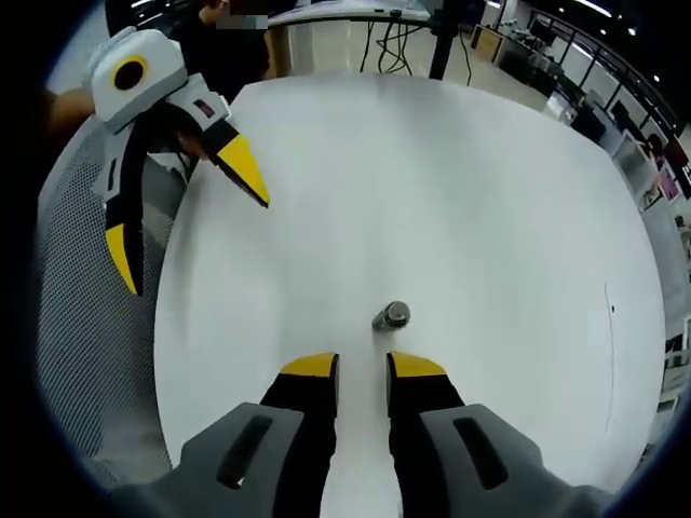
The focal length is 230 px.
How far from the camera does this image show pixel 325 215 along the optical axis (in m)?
0.20

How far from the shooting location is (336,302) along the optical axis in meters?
0.17

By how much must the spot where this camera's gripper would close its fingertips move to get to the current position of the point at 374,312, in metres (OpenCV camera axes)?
(0.011, -0.020, 0.042)

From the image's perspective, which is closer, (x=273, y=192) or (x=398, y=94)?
(x=273, y=192)

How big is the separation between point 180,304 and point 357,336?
0.530 feet

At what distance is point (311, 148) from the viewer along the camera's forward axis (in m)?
0.24

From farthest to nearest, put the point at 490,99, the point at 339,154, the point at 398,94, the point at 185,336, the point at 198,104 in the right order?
the point at 490,99 → the point at 398,94 → the point at 339,154 → the point at 185,336 → the point at 198,104

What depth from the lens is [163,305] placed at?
161 millimetres

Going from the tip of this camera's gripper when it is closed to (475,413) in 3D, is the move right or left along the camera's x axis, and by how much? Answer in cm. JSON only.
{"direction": "right", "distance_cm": 3.2}

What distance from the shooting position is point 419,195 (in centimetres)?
21.4

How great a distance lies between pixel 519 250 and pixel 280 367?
24.7 cm

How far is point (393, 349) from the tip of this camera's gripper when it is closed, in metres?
0.04

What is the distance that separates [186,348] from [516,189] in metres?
0.40

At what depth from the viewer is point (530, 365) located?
0.482 ft

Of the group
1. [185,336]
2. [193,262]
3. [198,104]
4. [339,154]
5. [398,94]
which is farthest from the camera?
[398,94]

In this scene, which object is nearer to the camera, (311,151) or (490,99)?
(311,151)

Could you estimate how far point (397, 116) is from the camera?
273 mm

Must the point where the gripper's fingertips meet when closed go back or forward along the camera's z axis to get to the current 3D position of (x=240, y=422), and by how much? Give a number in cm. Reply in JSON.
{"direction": "back", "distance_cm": 7.8}

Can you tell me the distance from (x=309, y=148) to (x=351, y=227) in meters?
0.12

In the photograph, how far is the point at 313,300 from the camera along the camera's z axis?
6.70 inches

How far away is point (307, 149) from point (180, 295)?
0.667ft

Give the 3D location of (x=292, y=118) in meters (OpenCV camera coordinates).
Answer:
(-0.086, -0.190, 0.267)

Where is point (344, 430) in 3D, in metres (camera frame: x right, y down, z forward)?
(-0.007, 0.125, 0.130)

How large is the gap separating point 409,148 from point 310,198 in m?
0.13

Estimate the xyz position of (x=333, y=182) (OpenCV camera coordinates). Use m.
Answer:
(-0.021, -0.072, 0.217)

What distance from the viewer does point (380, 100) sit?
11.44 inches

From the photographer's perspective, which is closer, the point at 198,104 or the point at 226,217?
the point at 198,104
